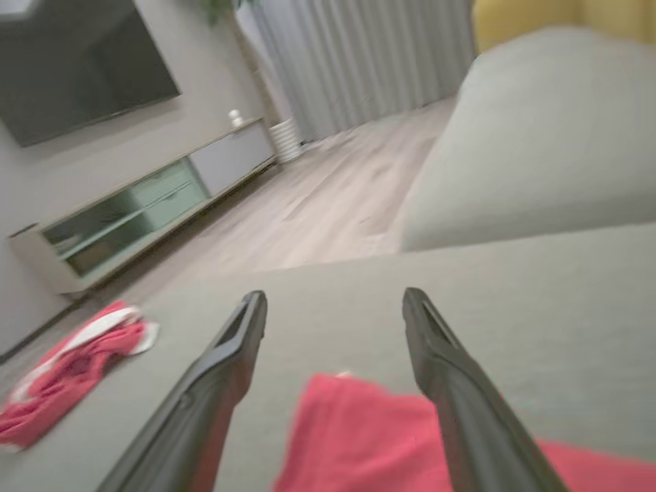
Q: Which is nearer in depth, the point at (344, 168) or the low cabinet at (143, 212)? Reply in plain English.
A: That's the low cabinet at (143, 212).
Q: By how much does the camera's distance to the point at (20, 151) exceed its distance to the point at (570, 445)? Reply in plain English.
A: Close to 1.66 m.
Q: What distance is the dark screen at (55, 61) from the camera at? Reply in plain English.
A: Roughly 1.92 m.
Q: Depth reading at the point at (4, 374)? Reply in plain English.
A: Somewhere near 1.53 m.
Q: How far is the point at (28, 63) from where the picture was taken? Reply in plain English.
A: I'd say 1.81 m.
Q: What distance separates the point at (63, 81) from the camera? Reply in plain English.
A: I'd estimate 1.95 m.
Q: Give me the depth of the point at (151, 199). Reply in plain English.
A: Maybe 2.10 m.
